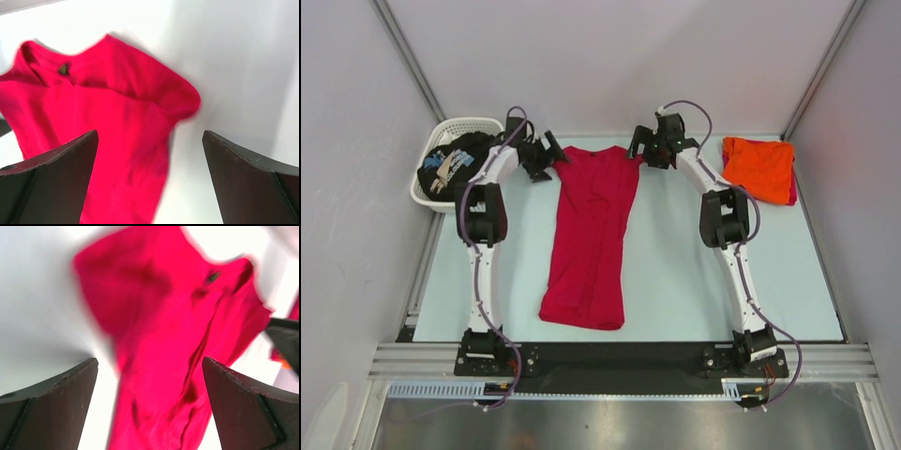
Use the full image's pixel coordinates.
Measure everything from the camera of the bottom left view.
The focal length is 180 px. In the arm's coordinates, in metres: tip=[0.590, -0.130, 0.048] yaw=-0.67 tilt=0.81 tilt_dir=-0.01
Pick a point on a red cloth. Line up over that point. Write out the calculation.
Red cloth: at (163, 333)
Where the gripper would land: (132, 351)
Error right in the image: about 0.037 m
Error up in the image: about 0.009 m
Image right, in the arm's axes = (cos(yaw), sin(yaw)) = (cos(-0.67), sin(-0.67)) = (0.784, -0.621)
Image up, in the arm's axes = (-sin(yaw), cos(yaw)) = (0.621, 0.784)
Move = error right * image right + error up * image up = 0.037 * (0.784, -0.621) + 0.009 * (0.621, 0.784) = (0.035, -0.016) m
Goal = tip + move = (0.590, -0.130) + (0.035, -0.016) = (0.625, -0.146) m
Length of the move = sqrt(0.035^2 + (-0.016)^2) = 0.038 m
Lined up before the move (within 0.02 m)? 0.038 >= 0.02, so no
